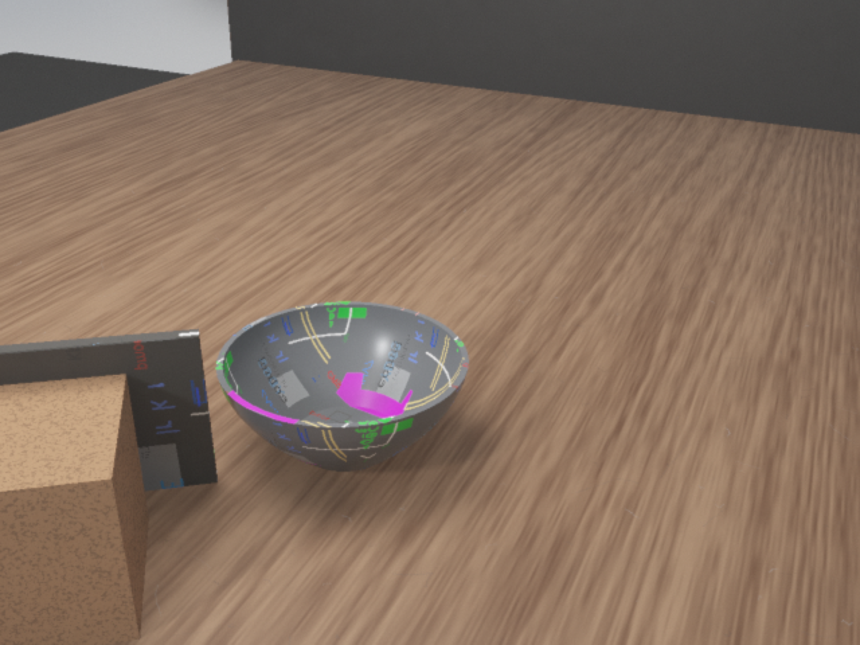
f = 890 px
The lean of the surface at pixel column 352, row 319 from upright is 20°.
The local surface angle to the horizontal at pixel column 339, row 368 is 50°.
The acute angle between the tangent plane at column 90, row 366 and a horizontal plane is 75°.
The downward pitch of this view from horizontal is 27°.
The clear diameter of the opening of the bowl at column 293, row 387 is 133 millimetres.
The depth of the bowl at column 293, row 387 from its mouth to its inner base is 53 millimetres.
